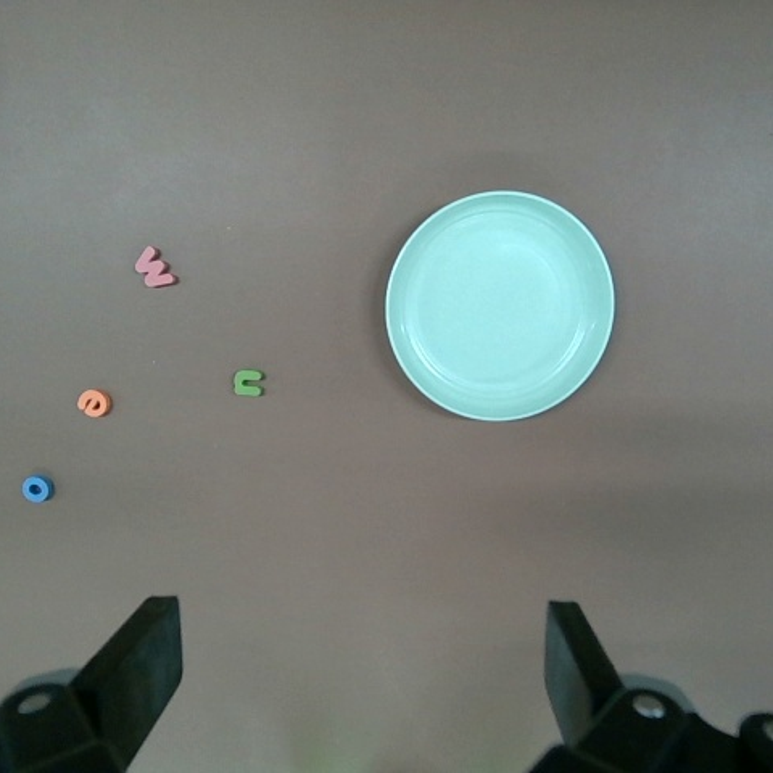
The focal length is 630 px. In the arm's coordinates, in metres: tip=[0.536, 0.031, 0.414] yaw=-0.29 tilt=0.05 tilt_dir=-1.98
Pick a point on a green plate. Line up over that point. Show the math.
Green plate: pixel (501, 308)
Where the gripper would land: (396, 378)
Error right in the picture ≈ 0.095 m
Error up in the picture ≈ 0.064 m
Picture right, in the arm's axes = (cos(yaw), sin(yaw)) = (cos(-0.29), sin(-0.29)) = (0.958, -0.286)
Picture up, in the arm's axes = (-sin(yaw), cos(yaw)) = (0.286, 0.958)
Move = error right × picture right + error up × picture up = 0.095 × (0.958, -0.286) + 0.064 × (0.286, 0.958) = (0.109, 0.034) m
Goal = tip + move = (0.536, 0.031) + (0.109, 0.034) = (0.645, 0.065) m
Length of the move = √(0.109² + 0.034²) = 0.114 m
Lined up already (within 0.02 m)? 0.114 ≥ 0.02, so no
